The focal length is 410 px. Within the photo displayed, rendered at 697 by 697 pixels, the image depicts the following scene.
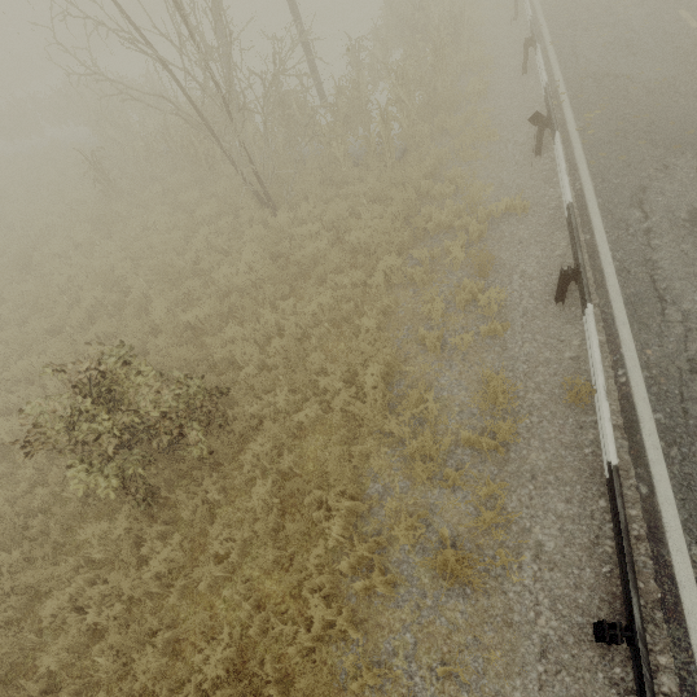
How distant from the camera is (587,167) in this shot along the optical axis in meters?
9.18

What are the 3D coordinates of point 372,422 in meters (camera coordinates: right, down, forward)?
(0.39, 1.18, 6.46)

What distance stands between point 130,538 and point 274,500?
8.15 feet

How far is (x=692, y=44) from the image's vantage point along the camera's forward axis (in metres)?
11.2

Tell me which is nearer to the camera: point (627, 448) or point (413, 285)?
point (627, 448)

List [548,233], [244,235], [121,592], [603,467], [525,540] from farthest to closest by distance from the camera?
[244,235] → [548,233] → [121,592] → [603,467] → [525,540]

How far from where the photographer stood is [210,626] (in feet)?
18.0

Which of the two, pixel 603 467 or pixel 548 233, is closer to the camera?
pixel 603 467

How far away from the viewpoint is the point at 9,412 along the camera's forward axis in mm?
9364

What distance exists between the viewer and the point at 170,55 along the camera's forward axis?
2919cm

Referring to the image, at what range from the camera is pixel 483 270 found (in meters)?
7.95

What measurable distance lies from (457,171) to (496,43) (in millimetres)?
8976

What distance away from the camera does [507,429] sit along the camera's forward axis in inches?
218

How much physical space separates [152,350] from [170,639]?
5578 mm

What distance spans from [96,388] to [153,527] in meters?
2.29

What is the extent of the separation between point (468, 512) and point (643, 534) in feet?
6.56

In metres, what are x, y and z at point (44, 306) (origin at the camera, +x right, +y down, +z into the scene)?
(-7.66, -1.04, 10.75)

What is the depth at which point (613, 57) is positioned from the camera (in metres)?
11.9

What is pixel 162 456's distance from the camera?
6770 millimetres

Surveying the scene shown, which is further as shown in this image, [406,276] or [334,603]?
[406,276]

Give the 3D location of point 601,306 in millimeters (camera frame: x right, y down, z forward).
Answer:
(4247, -694, 6867)

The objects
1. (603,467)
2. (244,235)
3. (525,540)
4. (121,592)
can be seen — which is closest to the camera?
(525,540)
